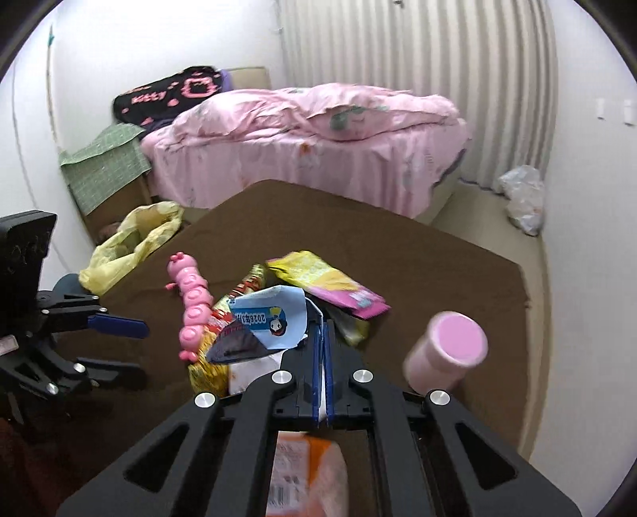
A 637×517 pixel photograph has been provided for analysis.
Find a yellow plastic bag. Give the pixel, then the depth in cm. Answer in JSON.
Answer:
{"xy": [131, 239], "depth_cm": 44.9}

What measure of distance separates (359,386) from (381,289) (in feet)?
0.72

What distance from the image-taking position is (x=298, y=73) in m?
2.13

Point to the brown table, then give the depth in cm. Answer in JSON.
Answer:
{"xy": [438, 263], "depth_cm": 32.0}

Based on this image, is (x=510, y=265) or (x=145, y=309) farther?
(x=510, y=265)

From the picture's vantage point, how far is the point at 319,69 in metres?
1.98

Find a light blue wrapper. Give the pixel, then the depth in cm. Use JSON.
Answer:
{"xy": [271, 318], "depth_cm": 11.3}

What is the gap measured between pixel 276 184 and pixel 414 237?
11.79 inches

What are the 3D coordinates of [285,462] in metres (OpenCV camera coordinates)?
(-0.022, 0.131, 0.125)

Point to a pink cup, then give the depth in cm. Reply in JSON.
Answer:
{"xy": [446, 350], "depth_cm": 15.3}

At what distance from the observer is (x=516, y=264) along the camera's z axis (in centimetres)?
32.5

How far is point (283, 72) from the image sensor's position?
7.187 ft

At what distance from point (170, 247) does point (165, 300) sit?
0.11m

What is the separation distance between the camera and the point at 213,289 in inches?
10.81

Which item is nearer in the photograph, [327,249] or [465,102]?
[327,249]

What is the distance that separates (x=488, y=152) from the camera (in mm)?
1505

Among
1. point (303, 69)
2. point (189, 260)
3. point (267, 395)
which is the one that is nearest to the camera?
point (267, 395)

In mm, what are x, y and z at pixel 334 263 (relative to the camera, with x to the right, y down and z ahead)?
(20, -4, 314)

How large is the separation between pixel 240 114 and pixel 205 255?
0.56 meters

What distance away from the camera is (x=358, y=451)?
0.498 feet

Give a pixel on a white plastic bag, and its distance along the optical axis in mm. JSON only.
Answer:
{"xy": [522, 199], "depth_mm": 1131}

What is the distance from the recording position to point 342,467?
0.13 metres

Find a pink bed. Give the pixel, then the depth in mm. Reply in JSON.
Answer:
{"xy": [311, 143], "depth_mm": 518}
